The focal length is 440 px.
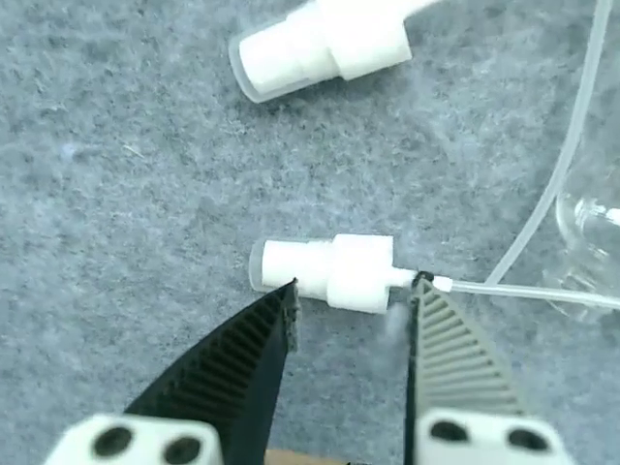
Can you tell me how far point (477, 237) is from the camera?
136 mm

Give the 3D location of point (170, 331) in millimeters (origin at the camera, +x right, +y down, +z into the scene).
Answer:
(-51, 36, 159)

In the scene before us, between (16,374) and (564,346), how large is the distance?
20.6 cm

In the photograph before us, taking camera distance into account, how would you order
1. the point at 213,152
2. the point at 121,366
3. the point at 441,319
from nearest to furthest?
the point at 441,319
the point at 213,152
the point at 121,366

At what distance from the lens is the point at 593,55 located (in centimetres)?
11.3

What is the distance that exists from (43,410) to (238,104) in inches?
6.03

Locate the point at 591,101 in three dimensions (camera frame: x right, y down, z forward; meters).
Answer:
(0.076, -0.035, 0.117)

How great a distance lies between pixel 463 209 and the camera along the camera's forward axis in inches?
5.22

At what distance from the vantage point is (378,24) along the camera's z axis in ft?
0.308

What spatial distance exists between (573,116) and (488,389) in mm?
80

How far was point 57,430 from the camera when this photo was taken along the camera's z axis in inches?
7.29

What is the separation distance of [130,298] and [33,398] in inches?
2.79

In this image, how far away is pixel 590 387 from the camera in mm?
160

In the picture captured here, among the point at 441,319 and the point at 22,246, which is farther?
the point at 22,246

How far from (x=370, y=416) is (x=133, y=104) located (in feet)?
0.457

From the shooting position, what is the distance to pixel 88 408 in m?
0.178

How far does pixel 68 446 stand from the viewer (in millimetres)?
71

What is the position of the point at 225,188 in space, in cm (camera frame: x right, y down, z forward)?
(-2.6, -1.3, 13.4)

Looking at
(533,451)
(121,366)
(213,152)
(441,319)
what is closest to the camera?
(533,451)

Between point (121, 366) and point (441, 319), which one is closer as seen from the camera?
point (441, 319)

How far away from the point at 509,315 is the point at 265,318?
3.33 inches

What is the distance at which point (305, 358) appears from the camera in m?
0.161

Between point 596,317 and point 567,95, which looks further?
point 596,317
